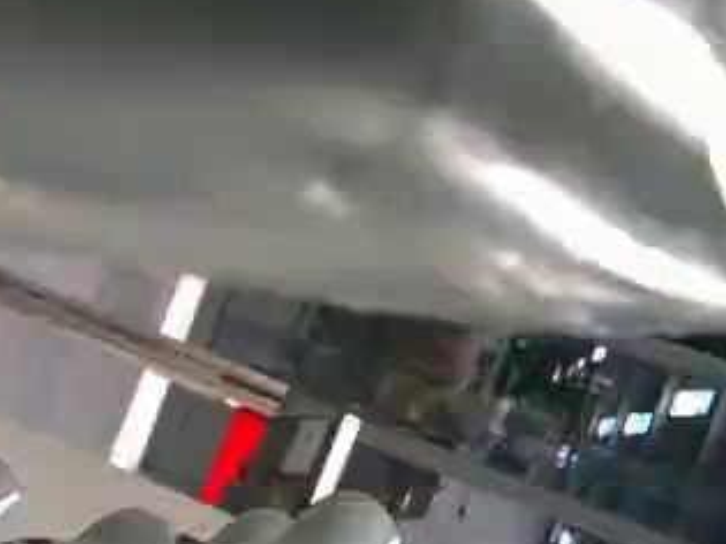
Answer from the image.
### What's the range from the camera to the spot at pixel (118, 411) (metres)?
I'd say 3.37 metres.

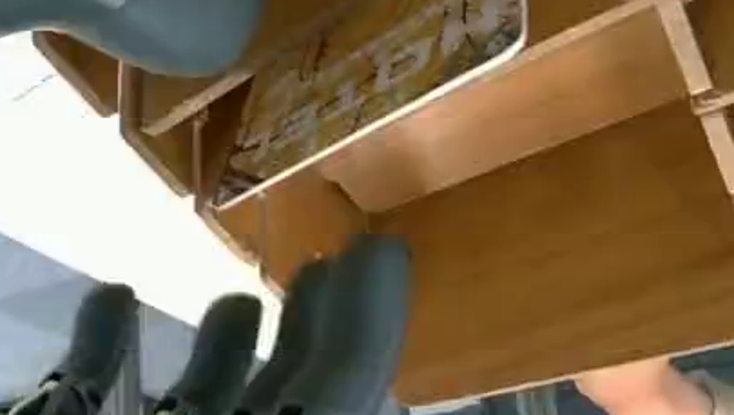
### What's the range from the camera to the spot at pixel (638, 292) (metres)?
I'd say 0.19 metres.

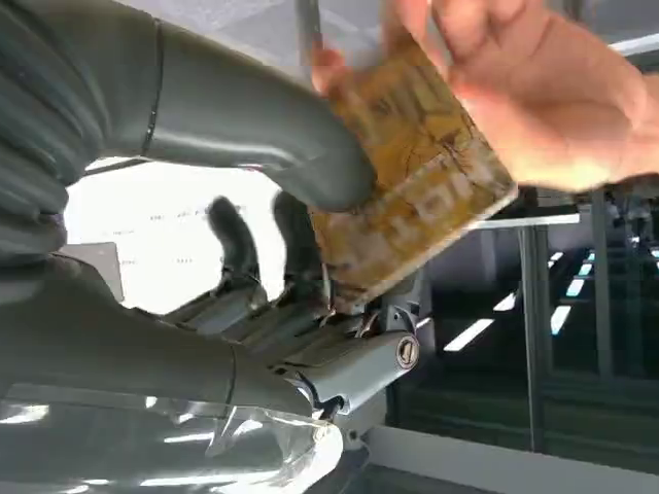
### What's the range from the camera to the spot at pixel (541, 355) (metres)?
I'd say 3.36 metres.

